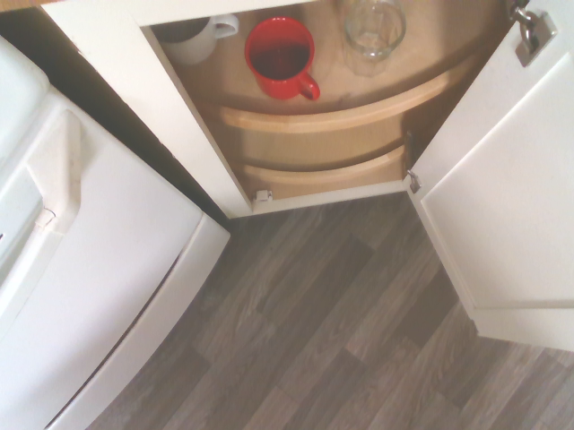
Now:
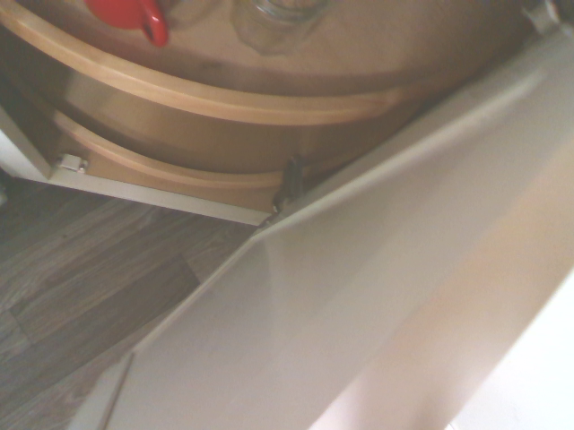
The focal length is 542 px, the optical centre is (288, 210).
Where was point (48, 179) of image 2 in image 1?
[252, 211]
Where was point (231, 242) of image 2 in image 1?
[384, 212]
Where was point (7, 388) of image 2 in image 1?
[274, 360]
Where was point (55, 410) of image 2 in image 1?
[310, 366]
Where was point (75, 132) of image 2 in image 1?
[260, 173]
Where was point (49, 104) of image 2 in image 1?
[238, 162]
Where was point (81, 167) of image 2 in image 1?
[269, 196]
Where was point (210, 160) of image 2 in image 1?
[350, 159]
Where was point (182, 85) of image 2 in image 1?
[336, 115]
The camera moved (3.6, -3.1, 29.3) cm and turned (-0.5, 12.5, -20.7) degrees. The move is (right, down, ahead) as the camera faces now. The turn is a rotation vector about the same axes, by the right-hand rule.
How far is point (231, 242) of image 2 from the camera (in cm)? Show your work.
Same point in image 1: (384, 212)
Lens distortion: small
Corrected for the turn = (384, 212) rotated by (0.5, -12.5, 20.7) degrees = (261, 220)
Parallax in x = 261 − 231 = 30 px
Pixels from centre = 261 − 288 = -27 px
Depth = (focal length × move right − pixels from centre × move ahead) / parallax = (542 × 3.6 − (-27) × 29.3) / 30 = (1951.2 − (-791.1)) / 30 = 2742.3 / 30 = 91.4 cm
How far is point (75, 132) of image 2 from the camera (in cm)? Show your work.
Same point in image 1: (260, 173)
Lens distortion: small
Corrected for the turn = (260, 173) rotated by (0.5, -12.5, 20.7) degrees = (157, 138)
Parallax in x = 157 − 75 = 82 px
Pixels from centre = 157 − 288 = -131 px
Depth = (focal length × move right − pixels from centre × move ahead) / parallax = (542 × 3.6 − (-131) × 29.3) / 82 = (1951.2 − (-3838.3)) / 82 = 5789.5 / 82 = 70.6 cm
